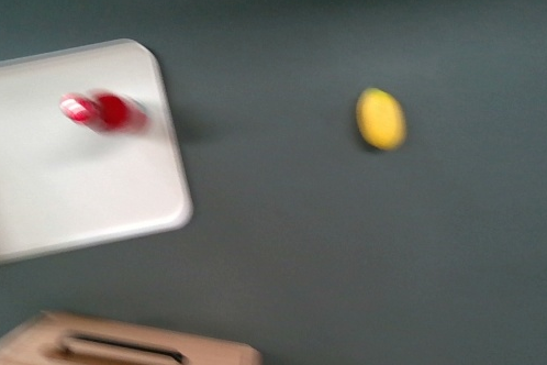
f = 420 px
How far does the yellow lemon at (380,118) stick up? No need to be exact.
5 cm.
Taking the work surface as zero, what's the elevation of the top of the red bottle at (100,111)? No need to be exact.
18 cm.
